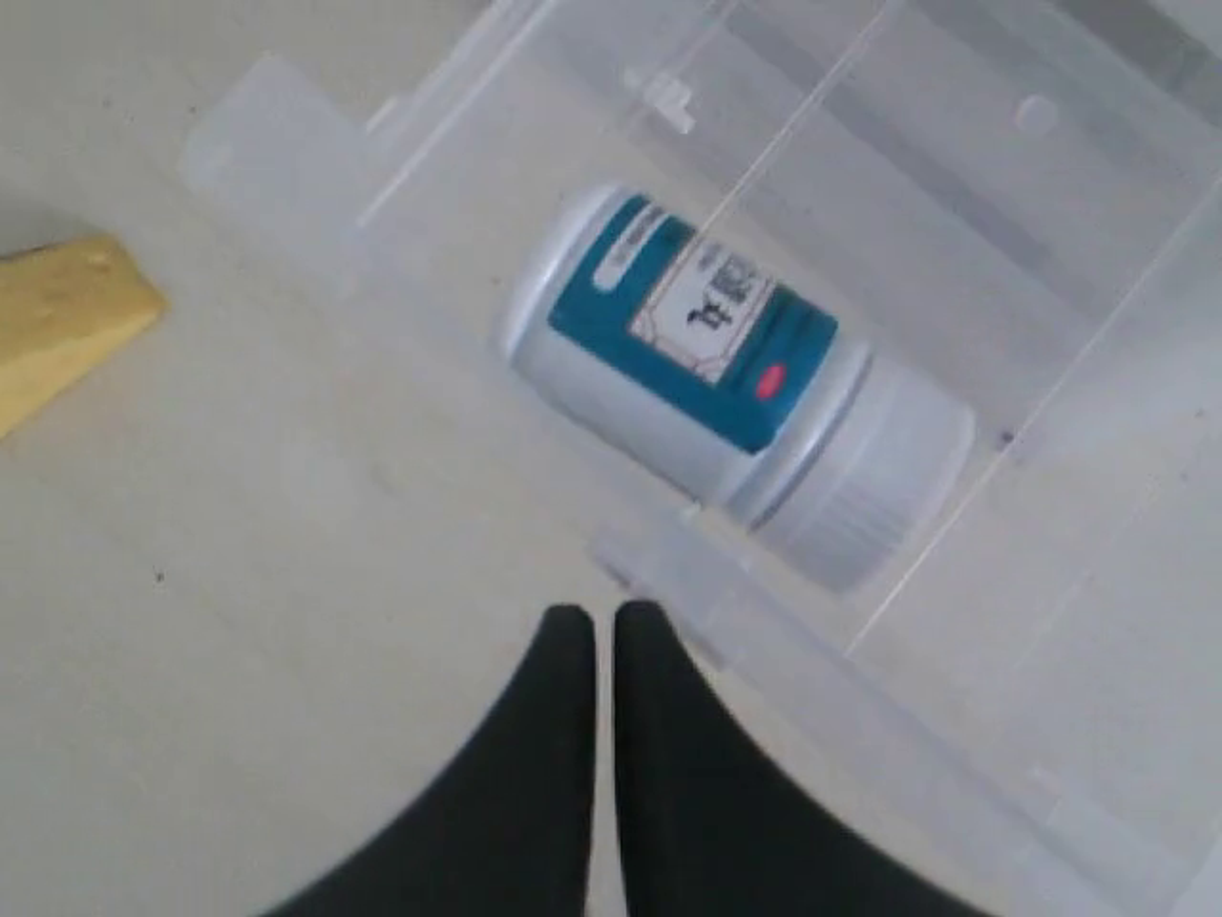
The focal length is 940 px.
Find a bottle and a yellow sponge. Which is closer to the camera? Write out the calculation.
Bottle: at (642, 329), depth: about 14.1 cm
Yellow sponge: at (79, 300), depth: about 29.2 cm
Compare the depths: 14.1 < 29.2
Closer to the camera: bottle
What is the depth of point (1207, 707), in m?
0.316
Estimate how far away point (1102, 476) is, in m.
0.333
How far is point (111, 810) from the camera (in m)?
0.277
